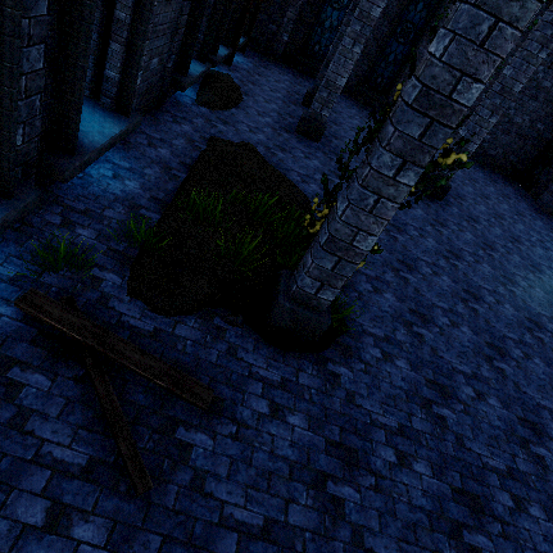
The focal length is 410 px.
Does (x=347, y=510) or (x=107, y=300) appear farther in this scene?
(x=107, y=300)

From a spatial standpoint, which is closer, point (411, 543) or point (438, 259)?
point (411, 543)

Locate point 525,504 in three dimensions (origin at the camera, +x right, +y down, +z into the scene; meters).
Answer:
(2.81, 2.59, 4.77)

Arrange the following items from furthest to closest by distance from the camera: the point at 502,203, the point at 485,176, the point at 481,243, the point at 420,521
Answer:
the point at 485,176 > the point at 502,203 > the point at 481,243 > the point at 420,521

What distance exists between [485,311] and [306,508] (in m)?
5.96

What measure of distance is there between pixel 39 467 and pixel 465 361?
5.81 metres

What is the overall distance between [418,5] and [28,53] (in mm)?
17240

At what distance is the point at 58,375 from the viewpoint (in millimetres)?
3523

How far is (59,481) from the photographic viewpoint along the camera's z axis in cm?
295

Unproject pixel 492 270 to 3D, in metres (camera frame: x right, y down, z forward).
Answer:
(5.01, -0.15, 9.81)

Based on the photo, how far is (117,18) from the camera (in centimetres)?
547

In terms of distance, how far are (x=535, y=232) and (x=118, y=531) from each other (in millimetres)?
15272

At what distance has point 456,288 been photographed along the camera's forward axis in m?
8.27

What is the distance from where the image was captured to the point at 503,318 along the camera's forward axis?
813 centimetres

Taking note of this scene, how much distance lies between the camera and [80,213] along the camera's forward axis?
5.20m

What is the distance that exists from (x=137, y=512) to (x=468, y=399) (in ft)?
15.1

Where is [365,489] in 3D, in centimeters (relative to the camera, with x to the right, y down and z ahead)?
(85, 207, 402)

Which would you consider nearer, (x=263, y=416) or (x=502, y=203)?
(x=263, y=416)

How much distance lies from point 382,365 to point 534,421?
2494 millimetres

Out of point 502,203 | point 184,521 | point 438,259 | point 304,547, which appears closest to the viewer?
point 184,521

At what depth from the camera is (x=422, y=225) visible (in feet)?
33.2

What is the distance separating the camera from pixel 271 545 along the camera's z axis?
3264mm

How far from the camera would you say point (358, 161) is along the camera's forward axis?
11.9 m
